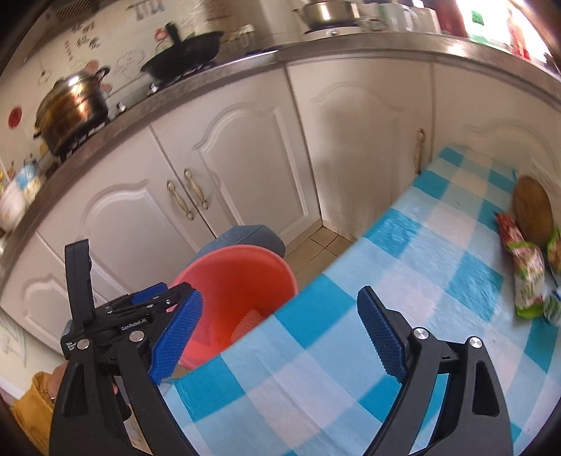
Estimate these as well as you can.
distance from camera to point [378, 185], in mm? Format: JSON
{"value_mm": 556}
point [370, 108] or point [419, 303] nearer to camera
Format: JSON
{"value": "point [419, 303]"}
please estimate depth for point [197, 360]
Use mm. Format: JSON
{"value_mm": 257}
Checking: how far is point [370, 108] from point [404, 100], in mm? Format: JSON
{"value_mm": 93}
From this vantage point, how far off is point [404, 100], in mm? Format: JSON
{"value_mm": 332}
